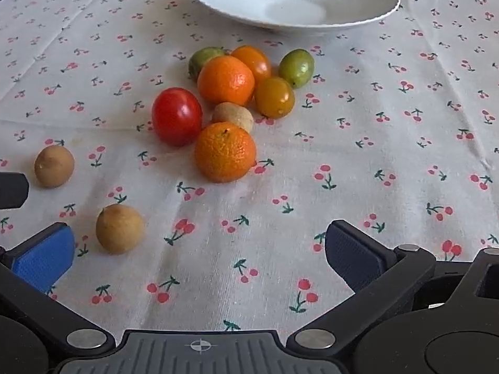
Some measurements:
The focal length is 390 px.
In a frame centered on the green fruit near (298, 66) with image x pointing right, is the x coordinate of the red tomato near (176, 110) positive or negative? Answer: Negative.
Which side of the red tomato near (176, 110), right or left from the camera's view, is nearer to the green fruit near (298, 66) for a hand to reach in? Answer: Right.
